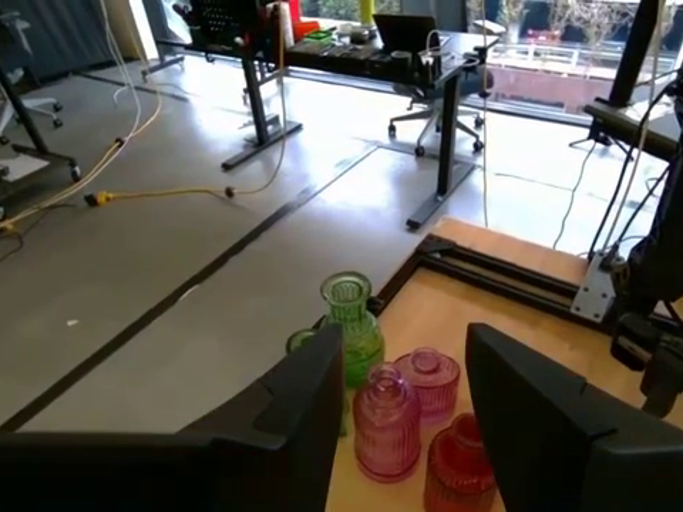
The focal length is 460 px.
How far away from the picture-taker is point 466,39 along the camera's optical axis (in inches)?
94.47

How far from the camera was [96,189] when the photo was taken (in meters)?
2.952

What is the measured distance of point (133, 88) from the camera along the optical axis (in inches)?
170.99

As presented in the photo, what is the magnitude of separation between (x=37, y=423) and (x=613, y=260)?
1.882m

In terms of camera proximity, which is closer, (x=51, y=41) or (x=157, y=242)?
(x=157, y=242)

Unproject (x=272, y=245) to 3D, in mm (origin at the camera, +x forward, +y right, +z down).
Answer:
(2377, -350, -54)

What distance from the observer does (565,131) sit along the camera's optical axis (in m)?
3.204

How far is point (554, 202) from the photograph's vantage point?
100.43 inches

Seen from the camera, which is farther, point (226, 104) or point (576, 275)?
point (226, 104)

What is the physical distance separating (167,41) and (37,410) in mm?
4134

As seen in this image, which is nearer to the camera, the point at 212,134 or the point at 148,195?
the point at 148,195

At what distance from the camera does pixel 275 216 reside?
2.572m

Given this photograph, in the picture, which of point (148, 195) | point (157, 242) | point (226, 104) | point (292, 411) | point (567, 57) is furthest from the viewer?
point (226, 104)

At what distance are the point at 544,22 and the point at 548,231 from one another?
5.379 ft

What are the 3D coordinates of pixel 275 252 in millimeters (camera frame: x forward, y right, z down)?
(2322, -328, -17)

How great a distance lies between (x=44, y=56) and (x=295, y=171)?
320.9 cm

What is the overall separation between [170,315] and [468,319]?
5.229 feet

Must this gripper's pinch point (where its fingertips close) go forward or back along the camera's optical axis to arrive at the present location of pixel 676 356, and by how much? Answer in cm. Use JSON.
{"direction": "forward", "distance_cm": 26.3}

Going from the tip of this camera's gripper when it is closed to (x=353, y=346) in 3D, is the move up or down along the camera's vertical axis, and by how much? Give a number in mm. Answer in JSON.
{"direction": "down", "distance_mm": 71}

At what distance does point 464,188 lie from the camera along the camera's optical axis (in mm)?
2718

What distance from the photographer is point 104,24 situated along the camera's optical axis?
468.4 cm

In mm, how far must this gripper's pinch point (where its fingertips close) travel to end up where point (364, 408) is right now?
306

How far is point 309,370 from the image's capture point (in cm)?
7.8

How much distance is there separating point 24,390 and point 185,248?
3.042 feet

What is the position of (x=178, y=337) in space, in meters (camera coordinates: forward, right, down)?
(1.931, -0.673, 0.340)

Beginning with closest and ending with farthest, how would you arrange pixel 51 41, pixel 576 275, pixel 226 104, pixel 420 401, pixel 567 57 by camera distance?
pixel 420 401 < pixel 576 275 < pixel 567 57 < pixel 226 104 < pixel 51 41

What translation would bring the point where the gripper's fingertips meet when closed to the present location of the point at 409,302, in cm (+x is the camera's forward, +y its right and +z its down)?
(70.3, 10.5, 6.2)
